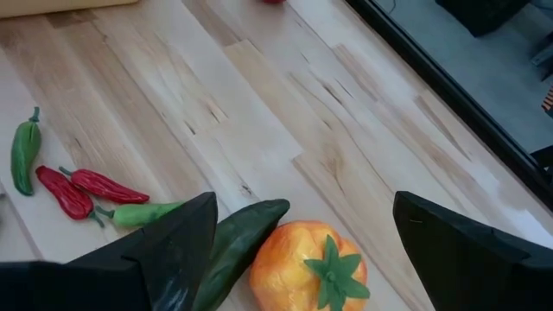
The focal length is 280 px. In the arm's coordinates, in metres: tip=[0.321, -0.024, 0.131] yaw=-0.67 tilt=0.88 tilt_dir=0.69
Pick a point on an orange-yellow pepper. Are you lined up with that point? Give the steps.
Orange-yellow pepper: pixel (315, 265)
Spot straight below the gripper: (261, 250)
Gap right in the image ≈ 0.030 m
Gap up in the image ≈ -0.012 m
Image right, in the arm's axes = (cos(yaw), sin(yaw)) = (cos(-0.67), sin(-0.67)) = (0.784, -0.621)
Image up, in the arm's axes = (-sin(yaw), cos(yaw)) = (0.621, 0.784)
Move = gap right · image right + gap up · image up = 0.030 · (0.784, -0.621) + (-0.012) · (0.621, 0.784) = (0.016, -0.028) m
Target = tip + move = (0.321, -0.024) + (0.016, -0.028) = (0.337, -0.052) m
Length of the move = √(0.016² + (-0.028)²) = 0.032 m
Lined up (within 0.02 m)? 0.032 ≥ 0.02, so no
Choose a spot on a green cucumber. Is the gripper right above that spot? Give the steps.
Green cucumber: pixel (239, 246)
Spot straight below the gripper: (261, 250)
Gap right in the image ≈ -0.014 m
Gap up in the image ≈ 0.004 m
Image right, in the arm's axes = (cos(yaw), sin(yaw)) = (cos(-0.67), sin(-0.67)) = (0.784, -0.621)
Image up, in the arm's axes = (-sin(yaw), cos(yaw)) = (0.621, 0.784)
Move = gap right · image right + gap up · image up = -0.014 · (0.784, -0.621) + 0.004 · (0.621, 0.784) = (-0.008, 0.012) m
Target = tip + move = (0.321, -0.024) + (-0.008, 0.012) = (0.313, -0.012) m
Length of the move = √((-0.008)² + 0.012²) = 0.014 m
Lined up (within 0.02 m)? 0.014 < 0.02, so yes
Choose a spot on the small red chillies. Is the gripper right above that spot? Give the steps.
Small red chillies: pixel (70, 194)
Spot straight below the gripper: (261, 250)
Gap right in the image ≈ -0.139 m
Gap up in the image ≈ 0.035 m
Image right, in the arm's axes = (cos(yaw), sin(yaw)) = (cos(-0.67), sin(-0.67)) = (0.784, -0.621)
Image up, in the arm's axes = (-sin(yaw), cos(yaw)) = (0.621, 0.784)
Move = gap right · image right + gap up · image up = -0.139 · (0.784, -0.621) + 0.035 · (0.621, 0.784) = (-0.087, 0.114) m
Target = tip + move = (0.321, -0.024) + (-0.087, 0.114) = (0.234, 0.090) m
Length of the move = √((-0.087)² + 0.114²) = 0.143 m
Lined up (within 0.02 m)? 0.143 ≥ 0.02, so no
